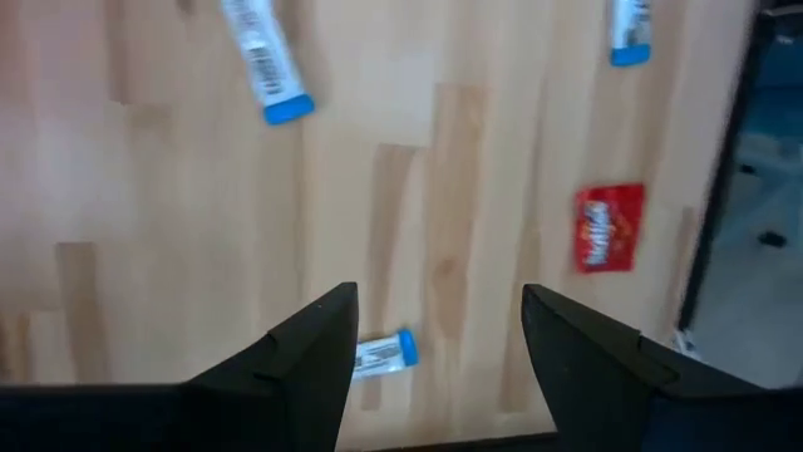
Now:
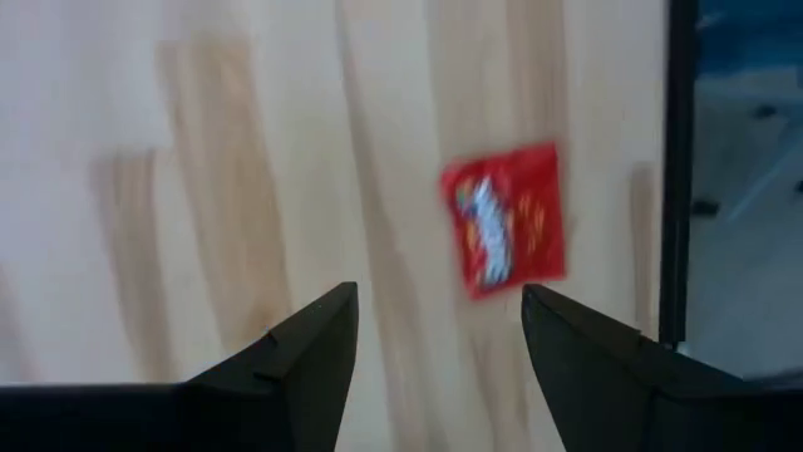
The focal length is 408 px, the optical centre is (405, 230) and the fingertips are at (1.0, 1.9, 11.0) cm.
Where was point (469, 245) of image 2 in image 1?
[581, 239]
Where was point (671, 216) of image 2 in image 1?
[707, 236]
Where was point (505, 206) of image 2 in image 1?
[609, 219]
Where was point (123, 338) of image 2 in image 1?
[365, 259]
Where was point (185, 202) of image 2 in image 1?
[424, 183]
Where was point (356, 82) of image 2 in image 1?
[543, 123]
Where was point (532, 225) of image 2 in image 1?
[621, 234]
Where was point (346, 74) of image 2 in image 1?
[539, 117]
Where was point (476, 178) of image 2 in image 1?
[596, 199]
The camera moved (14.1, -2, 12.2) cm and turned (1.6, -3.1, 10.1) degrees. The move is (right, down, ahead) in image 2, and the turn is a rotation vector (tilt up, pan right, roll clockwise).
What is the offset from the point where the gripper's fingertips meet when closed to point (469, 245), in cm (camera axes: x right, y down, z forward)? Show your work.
Same point in image 1: (581, 239)
Lens distortion: small
Corrected for the turn = (581, 239) rotated by (-1.6, 3.1, -10.1) degrees = (608, 217)
Shift in x = 608 - 469 = 139 px
Pixels from centre = 608 - 405 = 203 px
Depth = (focal length * move right - pixels from centre * move ahead) / shift = (408 * 14.1 - 203 * 12.2) / 139 = (5752.8 - 2476.6) / 139 = 3276.2 / 139 = 23.6 cm
Right of the camera = (x - centre x) * depth / focal length = (469 - 405) * 23.6 / 408 = 3.7 cm
Down from the camera = (y - centre y) * depth / focal length = (245 - 230) * 23.6 / 408 = 0.9 cm
Offset = (right, down, depth) - fingertips = (3.7, 0.9, 23.6) - (1.0, 1.9, 11.0) = (2.7, -1.0, 12.6) cm
Would the fingertips close on that exact spot? no
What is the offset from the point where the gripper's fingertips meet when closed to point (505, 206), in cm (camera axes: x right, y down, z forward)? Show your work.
Same point in image 1: (609, 219)
Lens distortion: small
Corrected for the turn = (609, 219) rotated by (-1.6, 3.1, -10.1) degrees = (633, 192)
Shift in x = 633 - 505 = 128 px
Pixels from centre = 633 - 405 = 228 px
Depth = (focal length * move right - pixels from centre * move ahead) / shift = (408 * 14.1 - 228 * 12.2) / 128 = (5752.8 - 2781.6) / 128 = 2971.2 / 128 = 23.2 cm
Right of the camera = (x - centre x) * depth / focal length = (505 - 405) * 23.2 / 408 = 5.7 cm
Down from the camera = (y - centre y) * depth / focal length = (206 - 230) * 23.2 / 408 = -1.4 cm
Offset = (right, down, depth) - fingertips = (5.7, -1.4, 23.2) - (1.0, 1.9, 11.0) = (4.7, -3.3, 12.2) cm
Would the fingertips close on that exact spot? no
